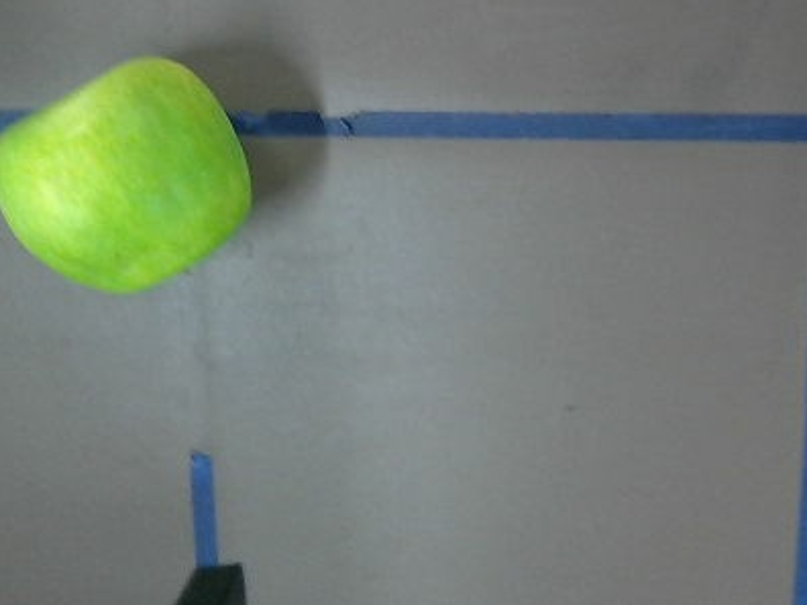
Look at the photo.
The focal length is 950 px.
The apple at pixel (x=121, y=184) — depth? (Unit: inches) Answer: 11.7 in
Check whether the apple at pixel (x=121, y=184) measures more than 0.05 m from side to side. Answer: yes
